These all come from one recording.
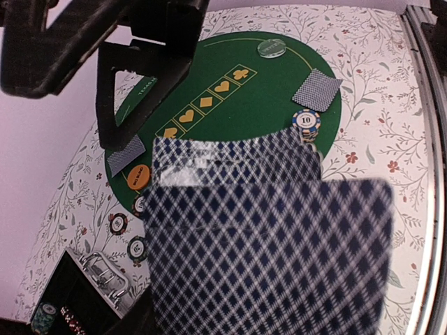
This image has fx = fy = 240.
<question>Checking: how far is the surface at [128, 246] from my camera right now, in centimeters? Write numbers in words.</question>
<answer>Thirty-four centimetres.</answer>
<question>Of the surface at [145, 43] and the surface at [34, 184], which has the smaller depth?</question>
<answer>The surface at [145, 43].</answer>
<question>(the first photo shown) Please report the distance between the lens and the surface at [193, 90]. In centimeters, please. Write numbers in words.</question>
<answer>Forty-seven centimetres.</answer>
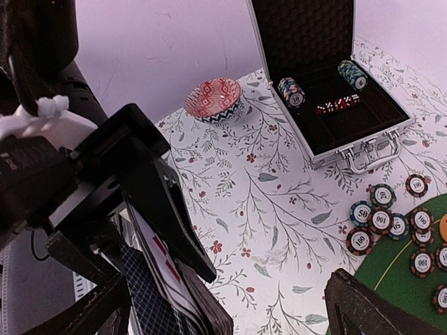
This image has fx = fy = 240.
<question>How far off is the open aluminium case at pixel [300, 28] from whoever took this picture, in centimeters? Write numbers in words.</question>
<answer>Thirty-seven centimetres.</answer>
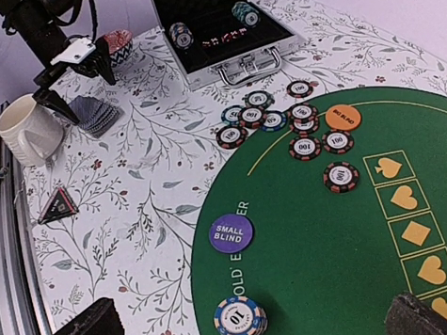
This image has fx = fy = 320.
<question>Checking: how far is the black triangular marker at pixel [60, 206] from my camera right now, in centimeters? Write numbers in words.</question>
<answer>Forty-one centimetres.</answer>
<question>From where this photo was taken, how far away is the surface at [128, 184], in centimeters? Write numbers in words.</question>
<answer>Forty-two centimetres.</answer>
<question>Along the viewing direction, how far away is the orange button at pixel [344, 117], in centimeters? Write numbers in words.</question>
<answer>Forty-one centimetres.</answer>
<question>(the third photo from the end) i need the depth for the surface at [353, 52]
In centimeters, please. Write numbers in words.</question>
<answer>Thirty-nine centimetres.</answer>
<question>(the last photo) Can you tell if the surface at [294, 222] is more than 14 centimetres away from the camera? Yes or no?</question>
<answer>Yes.</answer>
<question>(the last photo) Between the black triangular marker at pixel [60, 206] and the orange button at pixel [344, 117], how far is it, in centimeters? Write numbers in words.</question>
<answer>Forty-one centimetres.</answer>
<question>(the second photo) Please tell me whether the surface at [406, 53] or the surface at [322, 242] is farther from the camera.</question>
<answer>The surface at [406, 53].</answer>
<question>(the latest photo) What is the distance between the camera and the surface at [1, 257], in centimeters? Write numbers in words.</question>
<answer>Thirty-eight centimetres.</answer>
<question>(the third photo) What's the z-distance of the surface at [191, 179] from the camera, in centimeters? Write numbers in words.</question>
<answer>Forty centimetres.</answer>
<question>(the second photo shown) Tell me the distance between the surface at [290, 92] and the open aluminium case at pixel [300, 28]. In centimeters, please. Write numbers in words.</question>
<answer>Twelve centimetres.</answer>
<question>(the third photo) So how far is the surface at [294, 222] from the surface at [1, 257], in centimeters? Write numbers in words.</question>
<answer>Forty-one centimetres.</answer>
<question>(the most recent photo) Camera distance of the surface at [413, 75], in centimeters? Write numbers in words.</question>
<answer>Forty-four centimetres.</answer>
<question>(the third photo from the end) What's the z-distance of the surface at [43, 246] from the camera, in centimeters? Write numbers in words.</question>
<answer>Forty-one centimetres.</answer>
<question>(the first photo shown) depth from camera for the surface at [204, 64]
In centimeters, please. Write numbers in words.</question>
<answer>Fifty centimetres.</answer>
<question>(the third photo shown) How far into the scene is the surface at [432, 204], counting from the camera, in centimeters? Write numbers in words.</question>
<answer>Thirty centimetres.</answer>
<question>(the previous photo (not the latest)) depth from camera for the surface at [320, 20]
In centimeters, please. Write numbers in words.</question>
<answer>Thirty-six centimetres.</answer>
